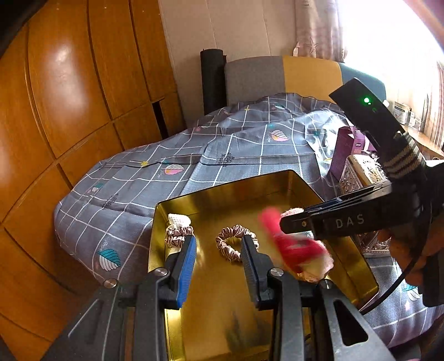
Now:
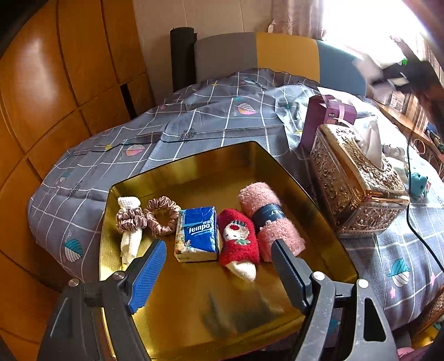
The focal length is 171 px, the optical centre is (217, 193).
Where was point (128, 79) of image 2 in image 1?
[160, 97]
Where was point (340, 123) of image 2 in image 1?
[365, 153]
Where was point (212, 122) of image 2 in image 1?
[248, 147]
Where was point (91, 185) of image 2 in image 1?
[129, 199]
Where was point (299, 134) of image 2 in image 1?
[328, 161]
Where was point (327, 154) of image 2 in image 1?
[355, 183]
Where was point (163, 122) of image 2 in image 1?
[201, 144]
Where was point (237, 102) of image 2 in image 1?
[270, 129]
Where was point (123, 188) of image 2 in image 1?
[169, 206]
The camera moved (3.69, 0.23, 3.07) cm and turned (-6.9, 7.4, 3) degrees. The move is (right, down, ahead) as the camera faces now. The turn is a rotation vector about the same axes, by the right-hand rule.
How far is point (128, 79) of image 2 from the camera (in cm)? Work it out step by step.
Match in image 1: (160, 97)
Lens distortion: too large to triangulate
Depth ≈ 90.3 cm
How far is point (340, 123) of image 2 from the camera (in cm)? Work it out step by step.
Match in image 1: (365, 153)
Lens distortion: too large to triangulate
Depth ≈ 26.7 cm
